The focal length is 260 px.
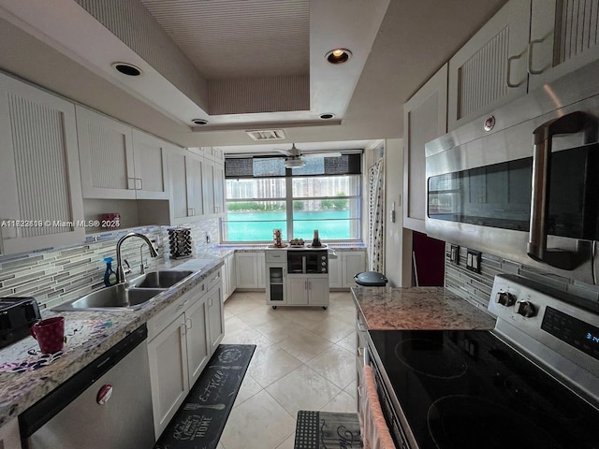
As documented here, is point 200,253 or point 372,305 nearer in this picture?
point 372,305

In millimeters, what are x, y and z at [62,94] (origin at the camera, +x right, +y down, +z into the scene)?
(-1309, -720, 1419)

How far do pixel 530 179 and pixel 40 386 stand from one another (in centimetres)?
163

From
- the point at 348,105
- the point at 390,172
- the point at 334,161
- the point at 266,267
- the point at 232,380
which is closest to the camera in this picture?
the point at 348,105

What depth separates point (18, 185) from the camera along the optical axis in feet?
3.94

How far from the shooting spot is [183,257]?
2.93m

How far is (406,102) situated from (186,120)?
1563 mm

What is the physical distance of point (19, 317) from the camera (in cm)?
114

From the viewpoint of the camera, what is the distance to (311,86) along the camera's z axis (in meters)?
1.45

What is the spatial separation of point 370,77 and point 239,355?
2.61 meters

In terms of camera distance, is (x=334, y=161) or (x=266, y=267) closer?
(x=266, y=267)

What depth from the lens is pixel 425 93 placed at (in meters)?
1.33

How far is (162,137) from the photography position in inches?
94.3

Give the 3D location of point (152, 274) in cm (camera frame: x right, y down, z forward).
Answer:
(-132, 45, 231)

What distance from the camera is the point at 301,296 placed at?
12.1 feet

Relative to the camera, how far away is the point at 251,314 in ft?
11.7

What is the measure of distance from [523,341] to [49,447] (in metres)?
1.78

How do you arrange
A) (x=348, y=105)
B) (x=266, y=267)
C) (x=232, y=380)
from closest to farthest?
(x=348, y=105) < (x=232, y=380) < (x=266, y=267)

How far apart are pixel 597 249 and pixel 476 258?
0.94m

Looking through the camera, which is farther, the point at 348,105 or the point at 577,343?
the point at 348,105

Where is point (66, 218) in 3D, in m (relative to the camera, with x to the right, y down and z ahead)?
(-1.30, -0.03, 1.44)

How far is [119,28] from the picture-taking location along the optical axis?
102 cm

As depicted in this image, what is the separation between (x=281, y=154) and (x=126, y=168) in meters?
2.89
